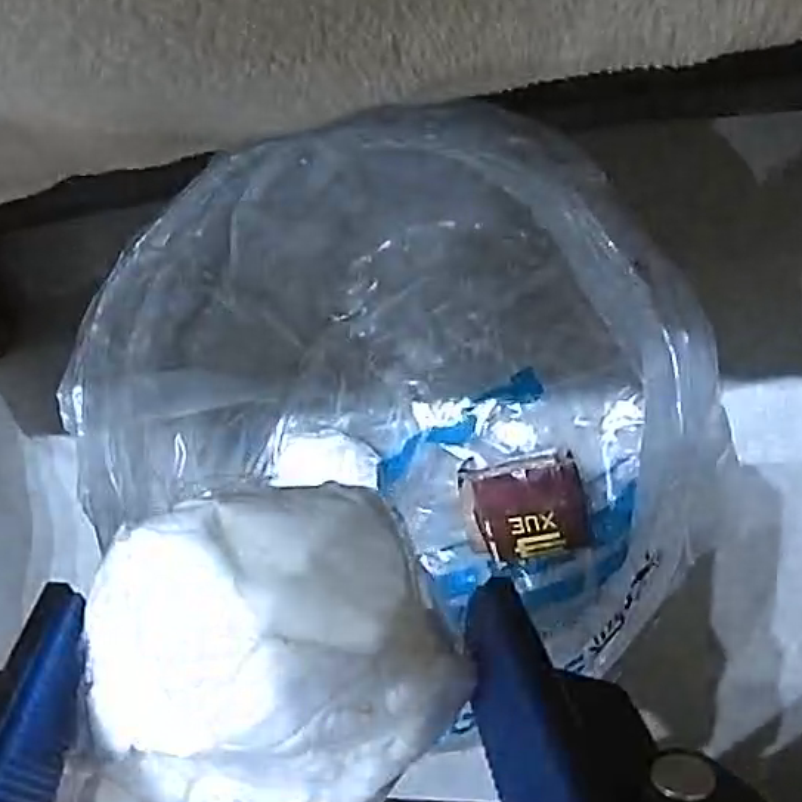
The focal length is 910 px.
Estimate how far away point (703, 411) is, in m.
0.279
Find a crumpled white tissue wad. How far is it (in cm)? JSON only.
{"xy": [268, 660], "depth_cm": 9.9}
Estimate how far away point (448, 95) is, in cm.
14.2
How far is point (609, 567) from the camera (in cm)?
39.9
